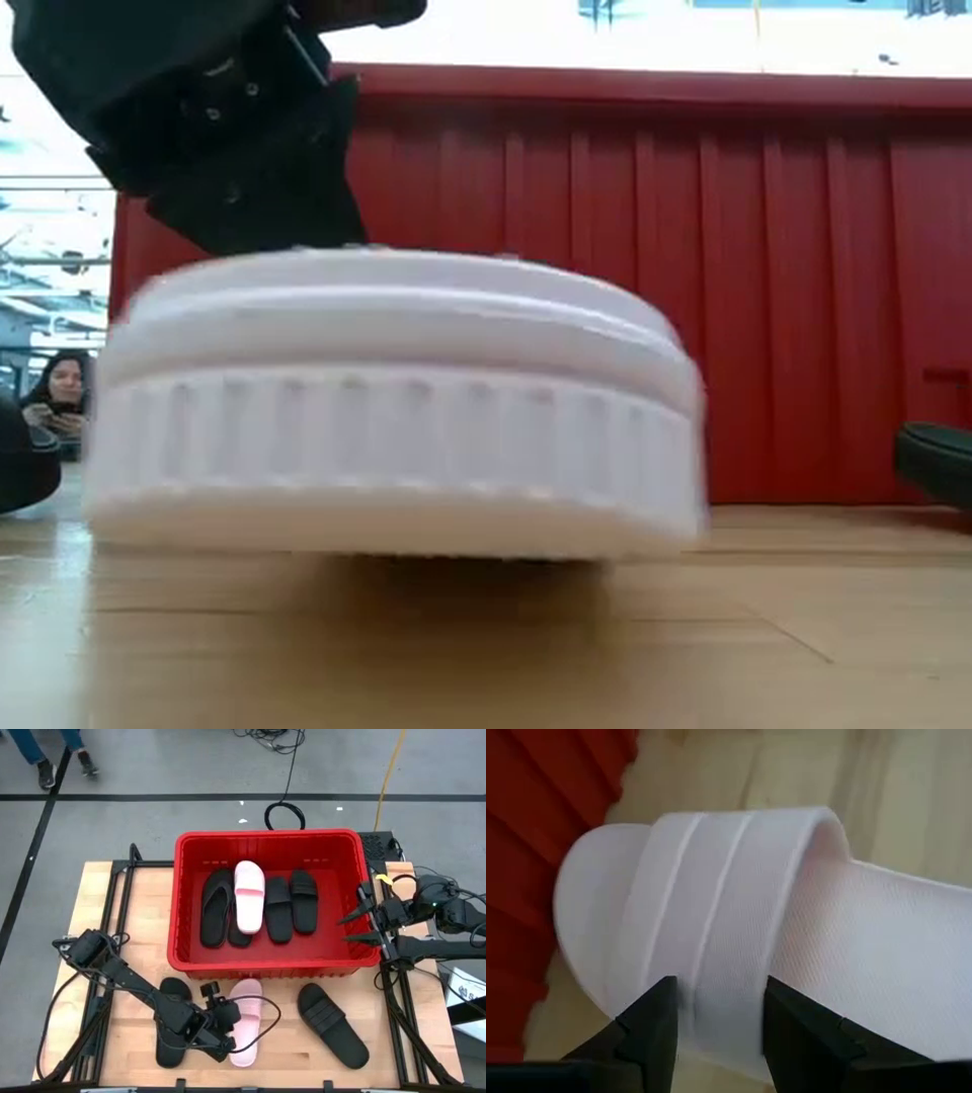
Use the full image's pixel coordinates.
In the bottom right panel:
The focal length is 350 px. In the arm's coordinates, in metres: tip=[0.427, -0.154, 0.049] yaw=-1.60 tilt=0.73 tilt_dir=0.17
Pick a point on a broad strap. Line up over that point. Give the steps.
Broad strap: at (699, 890)
Spot straight below the gripper: (712, 985)
Offset right in the picture ≈ -0.002 m
Offset up in the picture ≈ 0.029 m
Picture right, in the arm's axes = (cos(yaw), sin(yaw)) = (cos(-1.60), sin(-1.60)) = (-0.029, -1.000)
Picture up, in the arm's axes = (-sin(yaw), cos(yaw)) = (1.000, -0.029)
Move = offset right * picture right + offset up * picture up = -0.002 * (-0.029, -1.000) + 0.029 * (1.000, -0.029) = (0.029, 0.001) m
Goal = tip + move = (0.427, -0.154) + (0.029, 0.001) = (0.456, -0.153) m
Distance to move = sqrt(0.029^2 + 0.001^2) = 0.029 m
Lined up already (within 0.02 m)? 0.029 >= 0.02, so no
